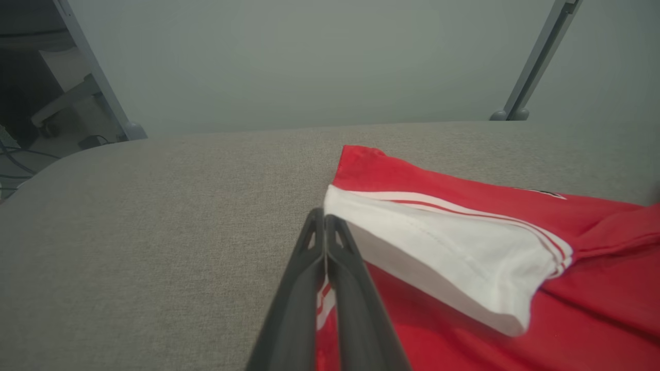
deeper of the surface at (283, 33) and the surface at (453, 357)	The surface at (283, 33).
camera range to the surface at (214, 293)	168mm.
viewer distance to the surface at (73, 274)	179mm.
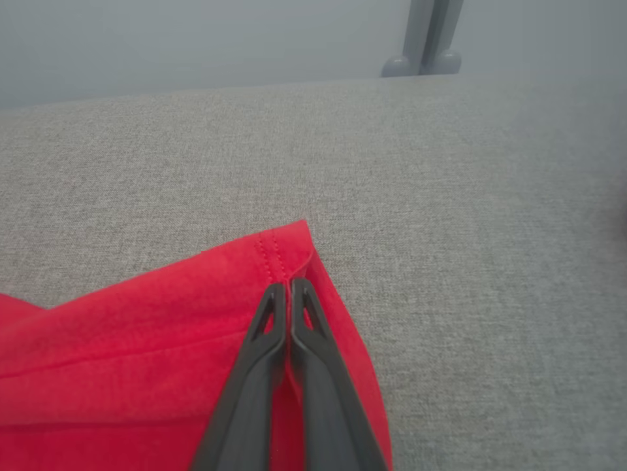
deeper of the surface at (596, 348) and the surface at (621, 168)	The surface at (621, 168).
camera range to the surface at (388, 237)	145mm.
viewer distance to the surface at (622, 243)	141mm.
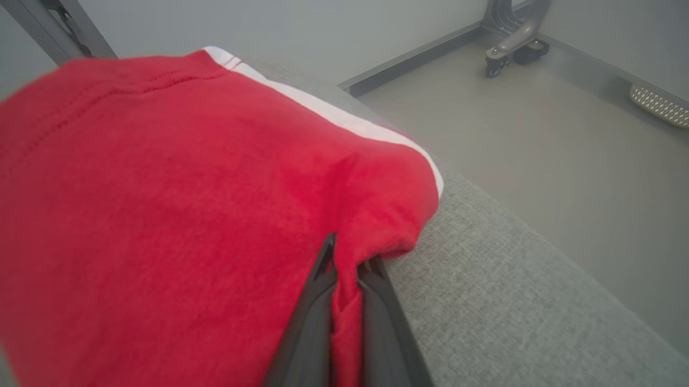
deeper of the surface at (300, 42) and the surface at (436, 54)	The surface at (436, 54).
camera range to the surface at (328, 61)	581mm.
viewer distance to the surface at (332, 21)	520mm.
